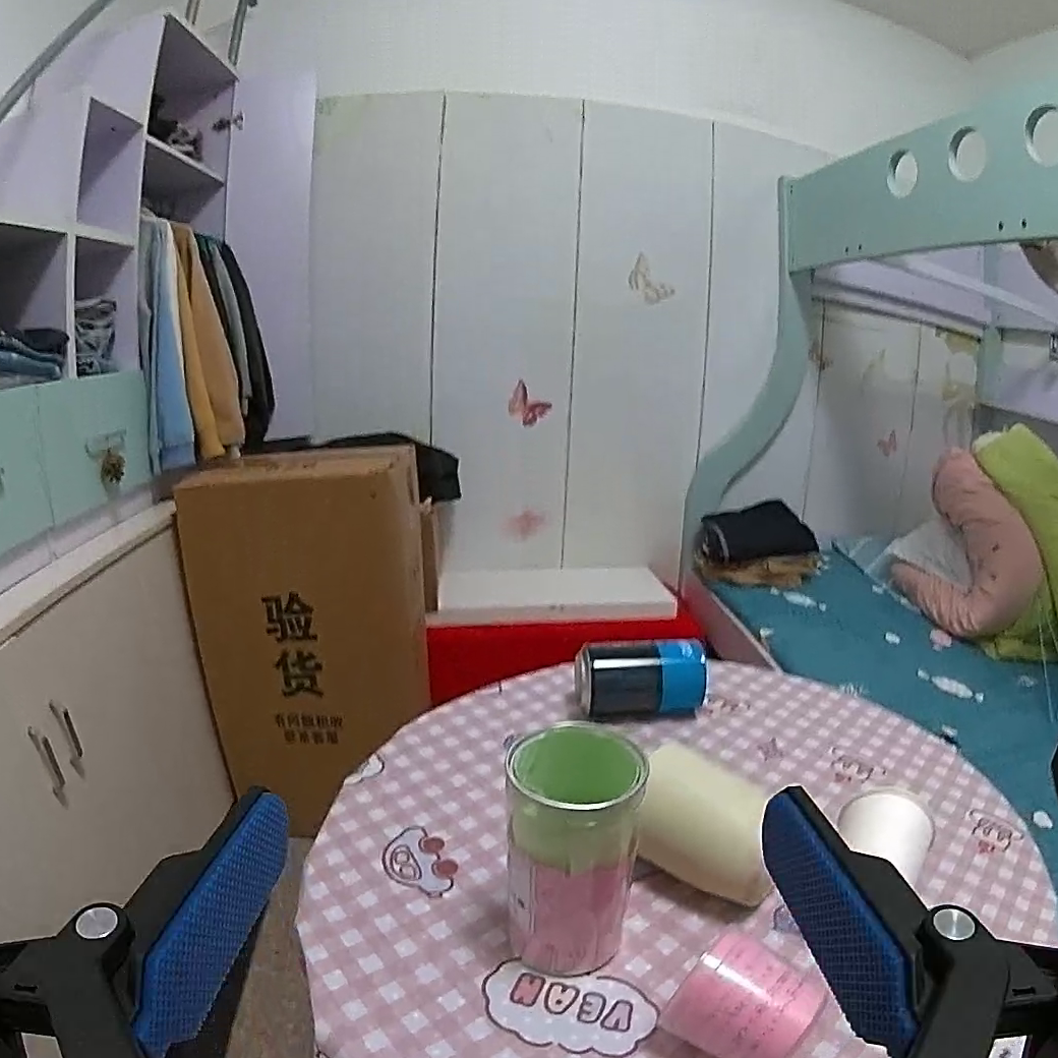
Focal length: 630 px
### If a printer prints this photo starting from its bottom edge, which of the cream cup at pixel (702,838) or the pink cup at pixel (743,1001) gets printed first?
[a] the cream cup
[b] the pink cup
[b]

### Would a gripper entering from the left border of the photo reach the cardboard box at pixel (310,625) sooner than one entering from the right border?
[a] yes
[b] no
[a]

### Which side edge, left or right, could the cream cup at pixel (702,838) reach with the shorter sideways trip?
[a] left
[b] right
[b]

